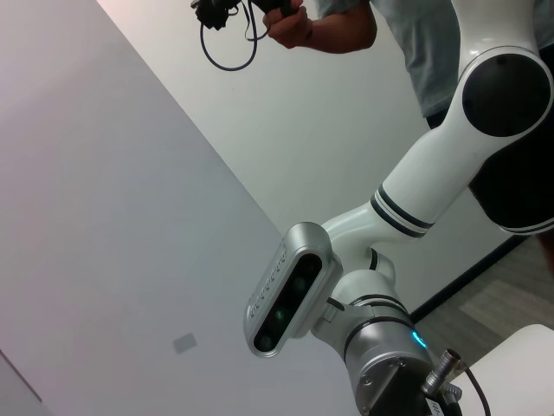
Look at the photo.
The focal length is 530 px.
Operator: Range to pixel [390, 121]? Reply in plain English.
Robot: The camera is 8.0ft from pixel [390, 121].
Operator: From pixel [327, 160], how far is pixel [109, 127]? Reply in plain English.
Robot: About 5.8ft apart.
Operator: Quick one: pixel [82, 272] nearer the lens than pixel [383, 104]? (yes/no)
Robot: yes
Operator: Find the real distance, not the image one, between pixel [282, 100] and pixel [82, 272]. Reply in plain English.
Robot: The distance is about 5.8ft.
Operator: Depth-wise, which is further back, pixel [109, 127] or pixel [282, 100]? Reply in plain English.
Robot: Pixel [282, 100], by depth.
Operator: Camera-wise, pixel [327, 160] or pixel [307, 349], which is closer? Reply in plain English.
Robot: Pixel [307, 349] is closest.
Operator: Could you tell me how far apart pixel [307, 349] and pixel [390, 121] really are? Reply in plain English.
Robot: Around 6.1ft, point to point.
